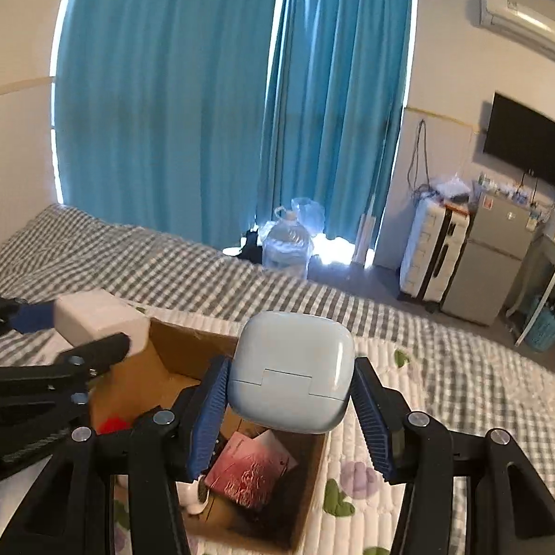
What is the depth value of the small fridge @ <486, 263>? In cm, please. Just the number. 137.4
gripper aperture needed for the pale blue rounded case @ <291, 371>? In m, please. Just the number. 0.045
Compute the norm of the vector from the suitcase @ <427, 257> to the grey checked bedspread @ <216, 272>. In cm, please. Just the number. 133.1
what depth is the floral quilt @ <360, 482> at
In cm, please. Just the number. 25.6
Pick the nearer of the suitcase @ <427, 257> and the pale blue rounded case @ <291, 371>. pale blue rounded case
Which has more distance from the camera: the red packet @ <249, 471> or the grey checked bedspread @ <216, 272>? grey checked bedspread
